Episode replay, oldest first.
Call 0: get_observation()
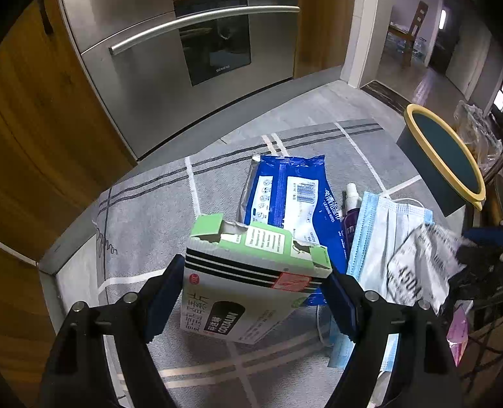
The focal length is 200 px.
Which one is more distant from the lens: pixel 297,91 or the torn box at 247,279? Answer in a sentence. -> Pixel 297,91 is further.
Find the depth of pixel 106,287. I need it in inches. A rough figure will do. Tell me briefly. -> Close to 7 in.
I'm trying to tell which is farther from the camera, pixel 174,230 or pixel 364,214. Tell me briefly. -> Farther: pixel 174,230
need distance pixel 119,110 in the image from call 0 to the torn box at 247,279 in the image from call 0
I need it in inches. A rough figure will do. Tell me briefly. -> Roughly 17 in.
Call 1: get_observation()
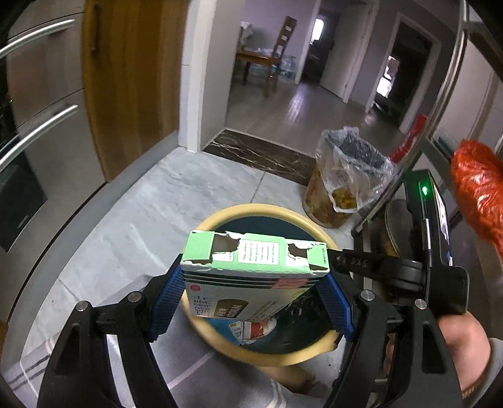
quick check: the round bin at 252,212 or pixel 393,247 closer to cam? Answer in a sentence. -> Pretty sure it's the round bin at 252,212.
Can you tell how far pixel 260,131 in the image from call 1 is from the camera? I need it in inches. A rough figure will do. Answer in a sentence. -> The camera is 45 in from pixel 260,131 in the image from call 1.
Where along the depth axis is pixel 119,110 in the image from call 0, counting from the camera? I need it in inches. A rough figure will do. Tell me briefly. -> Depth: 12 in.
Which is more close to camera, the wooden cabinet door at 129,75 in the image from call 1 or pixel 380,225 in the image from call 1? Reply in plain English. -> The wooden cabinet door at 129,75 in the image from call 1, it seems.
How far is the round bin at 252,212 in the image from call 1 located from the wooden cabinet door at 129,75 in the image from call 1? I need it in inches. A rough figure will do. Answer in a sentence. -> It's about 21 in.
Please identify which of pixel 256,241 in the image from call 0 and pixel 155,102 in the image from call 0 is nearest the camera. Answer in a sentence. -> Pixel 256,241 in the image from call 0 sits closer.
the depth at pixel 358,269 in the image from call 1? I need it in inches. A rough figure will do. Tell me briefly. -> 5 in from the camera.
